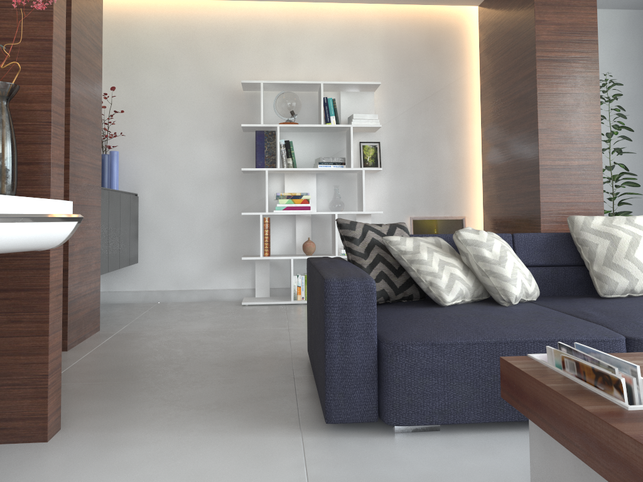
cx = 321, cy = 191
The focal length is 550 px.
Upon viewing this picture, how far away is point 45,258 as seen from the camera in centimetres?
176

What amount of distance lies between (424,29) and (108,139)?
9.48 feet

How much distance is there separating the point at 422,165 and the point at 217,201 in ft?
5.98

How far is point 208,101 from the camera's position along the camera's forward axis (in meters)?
4.78

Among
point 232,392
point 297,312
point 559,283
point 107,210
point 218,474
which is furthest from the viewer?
point 297,312

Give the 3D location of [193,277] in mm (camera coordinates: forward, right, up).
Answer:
(4698, -1082, -725)

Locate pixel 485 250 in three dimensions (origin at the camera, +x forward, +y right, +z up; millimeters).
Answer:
(2405, 712, -254)

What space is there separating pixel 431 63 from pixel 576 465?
4.19 meters

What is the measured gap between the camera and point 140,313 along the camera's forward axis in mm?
4118

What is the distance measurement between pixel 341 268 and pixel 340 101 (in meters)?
3.01

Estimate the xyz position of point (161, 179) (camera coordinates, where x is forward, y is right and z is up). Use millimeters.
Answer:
(4717, -1359, 105)

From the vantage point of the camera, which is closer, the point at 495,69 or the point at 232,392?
the point at 232,392

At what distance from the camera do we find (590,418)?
994mm

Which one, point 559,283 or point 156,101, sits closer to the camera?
point 559,283

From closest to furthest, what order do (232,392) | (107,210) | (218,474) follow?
(218,474) → (232,392) → (107,210)

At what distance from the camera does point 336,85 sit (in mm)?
4617

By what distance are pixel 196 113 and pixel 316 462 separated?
3.66 metres

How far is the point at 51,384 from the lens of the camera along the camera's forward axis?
177 cm

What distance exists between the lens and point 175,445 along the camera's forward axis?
171cm

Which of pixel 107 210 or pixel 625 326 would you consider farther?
pixel 107 210

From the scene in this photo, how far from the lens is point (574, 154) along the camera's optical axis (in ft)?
12.5

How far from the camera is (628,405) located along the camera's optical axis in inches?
40.0

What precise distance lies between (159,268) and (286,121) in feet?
5.39
